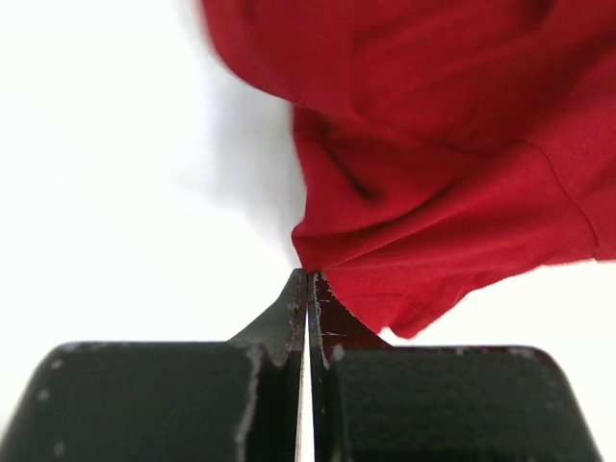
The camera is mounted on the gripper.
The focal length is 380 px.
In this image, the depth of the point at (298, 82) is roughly 16 cm.
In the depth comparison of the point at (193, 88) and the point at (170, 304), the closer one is the point at (193, 88).
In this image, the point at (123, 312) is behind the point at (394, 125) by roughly 3 cm.
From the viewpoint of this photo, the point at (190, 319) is 21 cm away.
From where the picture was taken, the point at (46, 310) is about 21 cm away.
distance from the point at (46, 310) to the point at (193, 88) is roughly 15 cm
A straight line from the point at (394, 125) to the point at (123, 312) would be 17 cm long.
